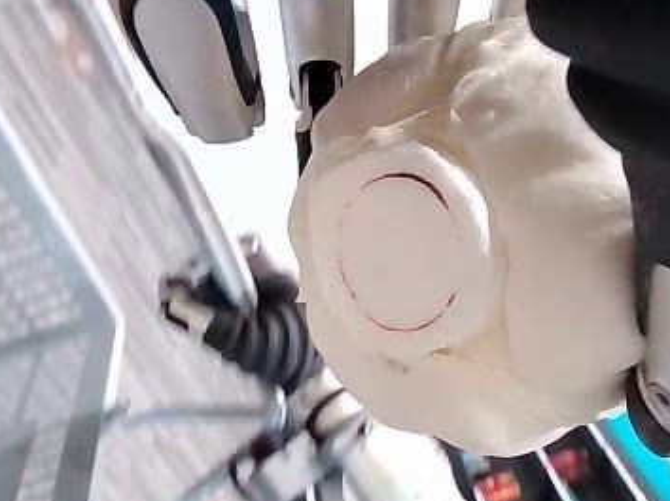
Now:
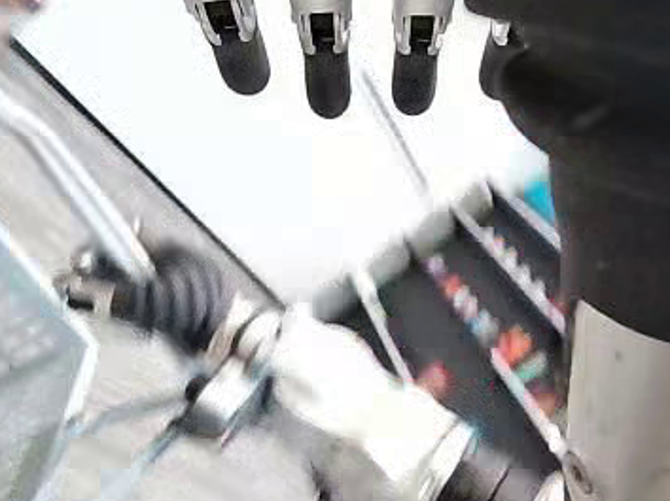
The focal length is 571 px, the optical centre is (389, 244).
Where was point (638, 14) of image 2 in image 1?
on the gripper
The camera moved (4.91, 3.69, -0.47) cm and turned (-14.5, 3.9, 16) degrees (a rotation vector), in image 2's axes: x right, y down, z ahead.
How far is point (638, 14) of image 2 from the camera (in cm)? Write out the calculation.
Match in image 1: it moves with the camera, so can't triangulate
Depth: about 5.3 cm
